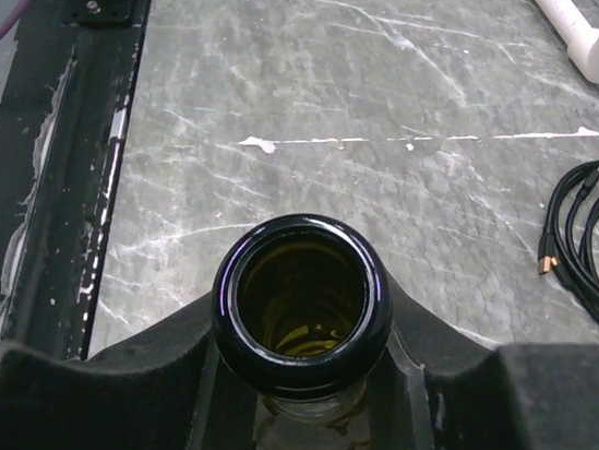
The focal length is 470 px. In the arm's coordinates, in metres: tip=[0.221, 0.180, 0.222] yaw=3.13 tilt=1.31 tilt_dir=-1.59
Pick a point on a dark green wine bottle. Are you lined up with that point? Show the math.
Dark green wine bottle: at (299, 293)
Going straight down, the gripper lands at: (323, 360)
Offset right in the picture ≈ -0.003 m
Offset up in the picture ≈ -0.016 m (measured in the arm's xy plane; from this camera angle, the point appears above the landing spot)
Picture right, in the arm's axes = (cos(yaw), sin(yaw)) = (cos(3.13), sin(3.13)) = (-1.000, 0.012)
Picture up, in the arm's axes = (-sin(yaw), cos(yaw)) = (-0.012, -1.000)
Move = offset right * picture right + offset up * picture up = -0.003 * (-1.000, 0.012) + (-0.016) * (-0.012, -1.000) = (0.003, 0.016) m
New position = tip + move = (0.221, 0.180) + (0.003, 0.016) = (0.224, 0.196) m
Distance to move = sqrt(0.003^2 + 0.016^2) = 0.016 m
Lined up (within 0.02 m)? 0.016 < 0.02, so yes
